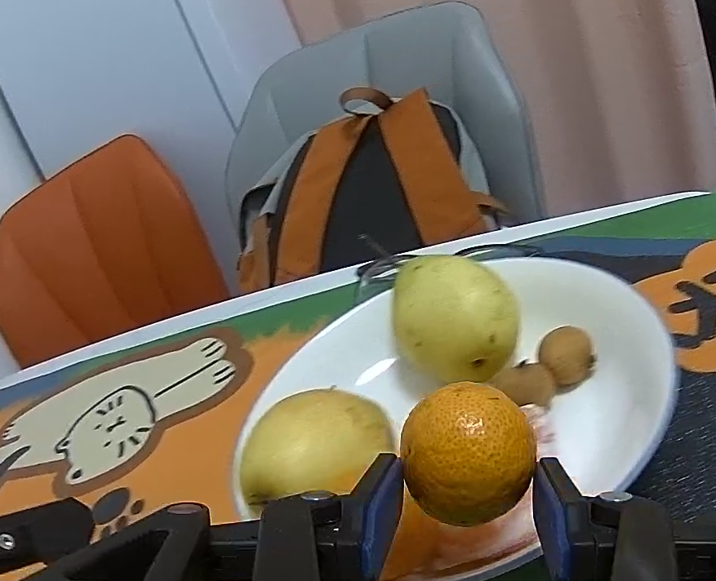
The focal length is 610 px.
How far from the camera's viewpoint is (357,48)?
0.85 m

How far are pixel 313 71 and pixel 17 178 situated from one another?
76.7cm

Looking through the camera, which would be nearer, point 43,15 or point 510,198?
point 510,198

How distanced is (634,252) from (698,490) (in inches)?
7.54

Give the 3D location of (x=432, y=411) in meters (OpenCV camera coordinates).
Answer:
(0.017, 0.028, 0.139)

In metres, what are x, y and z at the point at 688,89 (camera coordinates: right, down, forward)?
(0.794, -0.515, 1.285)

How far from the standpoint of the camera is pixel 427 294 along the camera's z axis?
0.29 m

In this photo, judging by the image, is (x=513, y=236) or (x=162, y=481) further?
(x=513, y=236)

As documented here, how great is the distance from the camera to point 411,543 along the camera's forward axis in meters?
0.19

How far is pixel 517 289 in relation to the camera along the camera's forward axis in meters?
0.32

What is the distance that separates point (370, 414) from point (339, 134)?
1.939 feet

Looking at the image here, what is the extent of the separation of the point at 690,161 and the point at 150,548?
1616mm

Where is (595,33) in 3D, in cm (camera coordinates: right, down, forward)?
(53.9, -62.1, 127.6)

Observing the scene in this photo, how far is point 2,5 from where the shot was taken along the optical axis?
1.02 m

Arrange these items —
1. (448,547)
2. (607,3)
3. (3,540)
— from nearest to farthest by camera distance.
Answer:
(3,540) < (448,547) < (607,3)

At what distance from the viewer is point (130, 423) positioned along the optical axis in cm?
44.2

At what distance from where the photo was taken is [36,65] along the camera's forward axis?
3.579 ft

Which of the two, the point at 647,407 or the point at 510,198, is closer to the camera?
the point at 647,407

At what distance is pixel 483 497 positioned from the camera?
0.424 ft

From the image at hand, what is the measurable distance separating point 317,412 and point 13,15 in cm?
124.8

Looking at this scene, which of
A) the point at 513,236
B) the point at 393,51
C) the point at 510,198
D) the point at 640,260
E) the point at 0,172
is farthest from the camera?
the point at 0,172

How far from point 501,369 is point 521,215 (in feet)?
1.48

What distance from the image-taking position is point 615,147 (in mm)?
1390
